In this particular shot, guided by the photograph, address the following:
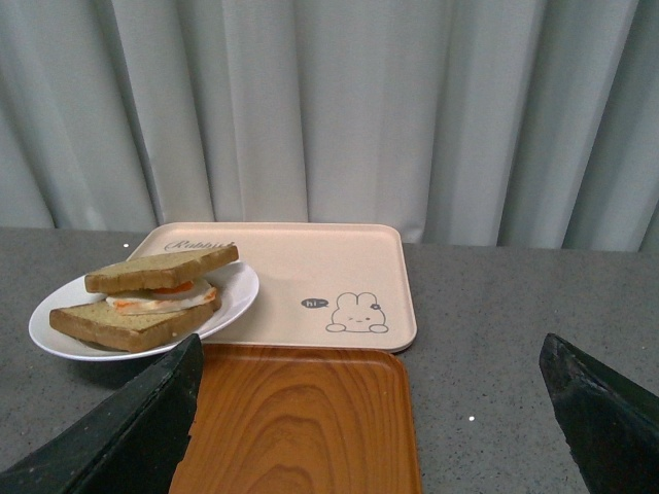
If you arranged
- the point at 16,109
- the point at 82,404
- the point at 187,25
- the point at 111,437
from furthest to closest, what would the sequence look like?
the point at 16,109
the point at 187,25
the point at 82,404
the point at 111,437

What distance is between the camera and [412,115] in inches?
21.12

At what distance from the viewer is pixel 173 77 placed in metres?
0.523

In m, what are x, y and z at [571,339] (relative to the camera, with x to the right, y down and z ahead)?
(0.260, 0.094, 0.438)

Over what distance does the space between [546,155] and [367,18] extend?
0.302m

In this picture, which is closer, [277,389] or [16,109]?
[277,389]

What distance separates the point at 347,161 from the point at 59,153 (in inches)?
16.74

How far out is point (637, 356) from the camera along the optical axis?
41.5cm

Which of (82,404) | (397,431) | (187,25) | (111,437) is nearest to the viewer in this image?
(111,437)

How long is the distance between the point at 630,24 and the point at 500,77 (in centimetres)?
14.1

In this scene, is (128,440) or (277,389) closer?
(128,440)

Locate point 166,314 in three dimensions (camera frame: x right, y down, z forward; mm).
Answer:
(-159, 61, 397)

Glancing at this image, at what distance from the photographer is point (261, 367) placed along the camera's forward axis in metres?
0.403

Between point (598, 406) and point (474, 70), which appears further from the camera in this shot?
point (474, 70)

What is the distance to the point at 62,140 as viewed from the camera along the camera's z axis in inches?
23.09

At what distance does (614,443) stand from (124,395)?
92 mm

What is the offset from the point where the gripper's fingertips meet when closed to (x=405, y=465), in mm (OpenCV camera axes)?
(50, 144, 216)

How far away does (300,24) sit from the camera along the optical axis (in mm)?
499

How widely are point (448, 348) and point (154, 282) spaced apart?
303 millimetres

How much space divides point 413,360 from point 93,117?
0.523 meters

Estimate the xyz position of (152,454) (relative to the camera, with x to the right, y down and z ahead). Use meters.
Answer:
(-0.033, 0.038, 0.076)

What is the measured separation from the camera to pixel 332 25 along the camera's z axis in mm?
493

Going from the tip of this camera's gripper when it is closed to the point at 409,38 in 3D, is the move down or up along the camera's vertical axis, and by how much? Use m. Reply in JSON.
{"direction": "up", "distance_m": 0.279}

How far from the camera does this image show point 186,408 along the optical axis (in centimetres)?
8.8

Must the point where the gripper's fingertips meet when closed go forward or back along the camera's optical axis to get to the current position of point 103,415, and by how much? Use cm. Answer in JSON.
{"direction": "back", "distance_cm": 3.0}

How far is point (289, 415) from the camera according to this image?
0.356 m

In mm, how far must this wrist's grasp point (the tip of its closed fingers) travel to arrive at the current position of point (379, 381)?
306
